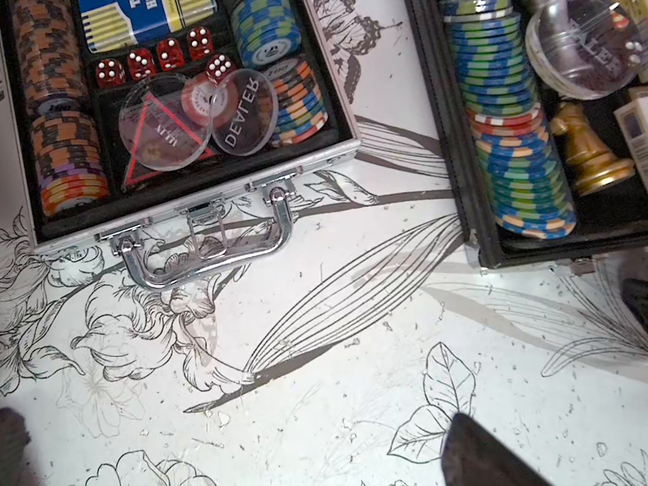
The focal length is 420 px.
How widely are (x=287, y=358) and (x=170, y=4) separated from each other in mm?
227

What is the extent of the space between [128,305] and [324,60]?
187mm

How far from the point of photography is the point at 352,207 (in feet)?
0.907

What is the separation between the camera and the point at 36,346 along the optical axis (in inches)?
9.52

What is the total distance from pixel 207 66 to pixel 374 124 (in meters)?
0.115

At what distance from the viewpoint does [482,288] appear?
28.0cm

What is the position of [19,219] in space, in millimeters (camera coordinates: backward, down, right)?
(-248, -14, -203)

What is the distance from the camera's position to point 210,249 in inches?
10.33

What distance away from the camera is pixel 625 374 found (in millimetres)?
284

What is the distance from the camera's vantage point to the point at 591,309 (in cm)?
28.6

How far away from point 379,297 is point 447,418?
7.0 centimetres

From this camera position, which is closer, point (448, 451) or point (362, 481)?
point (448, 451)

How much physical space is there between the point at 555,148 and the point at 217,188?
195 mm

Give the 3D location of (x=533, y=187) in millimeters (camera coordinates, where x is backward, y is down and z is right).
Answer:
(-256, -30, 109)

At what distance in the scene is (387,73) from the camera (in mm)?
290

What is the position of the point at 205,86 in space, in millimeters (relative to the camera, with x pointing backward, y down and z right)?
(-256, -95, -77)

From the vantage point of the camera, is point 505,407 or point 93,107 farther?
point 505,407

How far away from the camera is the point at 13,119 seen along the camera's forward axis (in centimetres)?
22.3

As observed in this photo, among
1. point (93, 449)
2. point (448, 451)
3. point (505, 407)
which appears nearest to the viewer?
point (448, 451)

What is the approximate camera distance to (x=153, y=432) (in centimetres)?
24.7

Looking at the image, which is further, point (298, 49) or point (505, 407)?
point (505, 407)

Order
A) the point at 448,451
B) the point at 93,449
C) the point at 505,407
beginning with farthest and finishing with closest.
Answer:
the point at 505,407 → the point at 93,449 → the point at 448,451

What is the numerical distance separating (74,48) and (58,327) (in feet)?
0.554
